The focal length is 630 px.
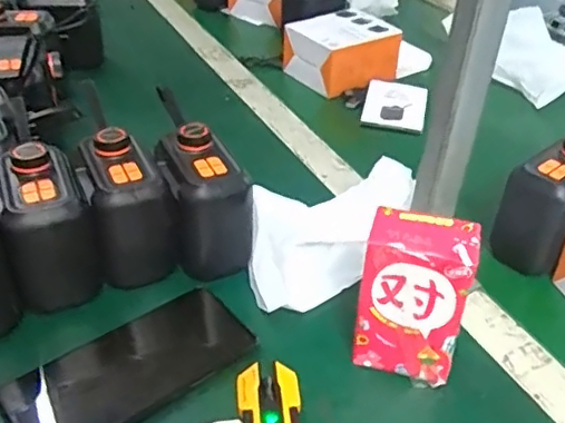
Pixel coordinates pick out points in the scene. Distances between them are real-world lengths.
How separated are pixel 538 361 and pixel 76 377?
351 mm

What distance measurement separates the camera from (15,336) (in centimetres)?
44.7

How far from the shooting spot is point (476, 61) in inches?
16.17

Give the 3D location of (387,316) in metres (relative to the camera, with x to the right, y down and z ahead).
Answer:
(0.066, 0.066, 0.396)

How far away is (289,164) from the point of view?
0.66m

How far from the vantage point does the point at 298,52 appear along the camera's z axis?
2.626 feet

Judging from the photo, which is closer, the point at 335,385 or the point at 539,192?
the point at 335,385

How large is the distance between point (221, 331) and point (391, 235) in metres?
0.21

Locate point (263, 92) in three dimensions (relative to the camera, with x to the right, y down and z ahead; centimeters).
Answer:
(-2.3, -14.5, 77.2)

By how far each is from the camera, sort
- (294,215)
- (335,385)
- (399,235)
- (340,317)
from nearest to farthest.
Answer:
(399,235) < (335,385) < (340,317) < (294,215)

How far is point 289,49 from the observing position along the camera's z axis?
819mm

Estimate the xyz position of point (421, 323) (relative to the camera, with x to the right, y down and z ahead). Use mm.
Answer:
(86, 69, 390)

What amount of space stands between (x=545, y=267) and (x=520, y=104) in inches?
12.66

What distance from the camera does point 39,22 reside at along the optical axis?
2.256 feet

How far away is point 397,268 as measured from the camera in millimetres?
376

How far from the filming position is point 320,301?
0.47 meters

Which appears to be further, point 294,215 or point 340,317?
point 294,215

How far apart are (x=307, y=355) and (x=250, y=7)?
0.69m

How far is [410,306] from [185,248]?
0.18 metres

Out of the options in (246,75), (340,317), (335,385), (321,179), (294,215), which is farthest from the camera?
(246,75)

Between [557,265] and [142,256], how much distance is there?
325 mm

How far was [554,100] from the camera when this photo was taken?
2.488 feet
